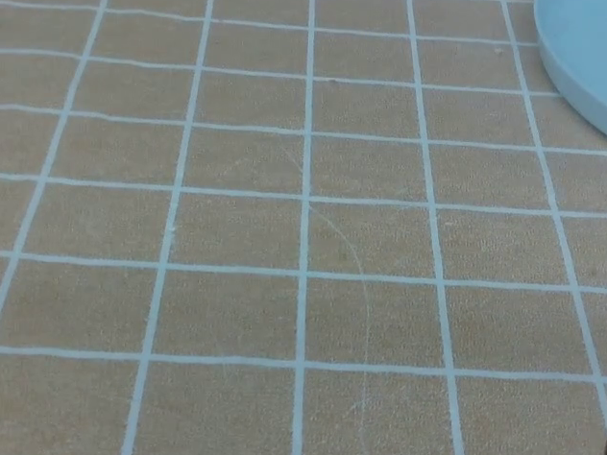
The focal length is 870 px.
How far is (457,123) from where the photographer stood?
0.351 meters

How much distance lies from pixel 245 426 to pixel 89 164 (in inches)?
4.77

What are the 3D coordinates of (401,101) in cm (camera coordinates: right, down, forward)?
(4.0, -5.2, 35.8)

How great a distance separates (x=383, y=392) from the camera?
0.817 feet

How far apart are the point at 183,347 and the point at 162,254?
0.039 metres

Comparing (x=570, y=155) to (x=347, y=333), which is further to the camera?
(x=570, y=155)

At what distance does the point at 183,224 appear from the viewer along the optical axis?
291 millimetres

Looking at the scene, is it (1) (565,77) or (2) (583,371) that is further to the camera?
(1) (565,77)

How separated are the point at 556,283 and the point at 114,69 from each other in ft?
0.624

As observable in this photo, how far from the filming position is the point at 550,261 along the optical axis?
297 mm

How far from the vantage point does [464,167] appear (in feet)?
1.083

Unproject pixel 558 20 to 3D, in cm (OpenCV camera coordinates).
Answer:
(11.8, -9.6, 40.7)

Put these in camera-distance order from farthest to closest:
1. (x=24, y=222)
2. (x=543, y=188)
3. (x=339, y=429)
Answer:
1. (x=543, y=188)
2. (x=24, y=222)
3. (x=339, y=429)

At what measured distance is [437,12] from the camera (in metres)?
0.414

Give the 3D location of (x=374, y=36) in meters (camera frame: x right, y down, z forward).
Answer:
(0.032, -0.085, 0.392)

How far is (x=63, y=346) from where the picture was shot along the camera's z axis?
0.819ft

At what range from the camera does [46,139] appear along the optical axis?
31.6cm

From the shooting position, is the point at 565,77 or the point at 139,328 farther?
the point at 565,77

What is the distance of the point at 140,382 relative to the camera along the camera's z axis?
0.796 ft

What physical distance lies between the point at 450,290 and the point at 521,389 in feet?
0.138

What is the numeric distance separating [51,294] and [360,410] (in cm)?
9.9

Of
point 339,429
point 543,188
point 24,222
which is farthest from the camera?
point 543,188

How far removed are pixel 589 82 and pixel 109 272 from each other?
22.3 cm
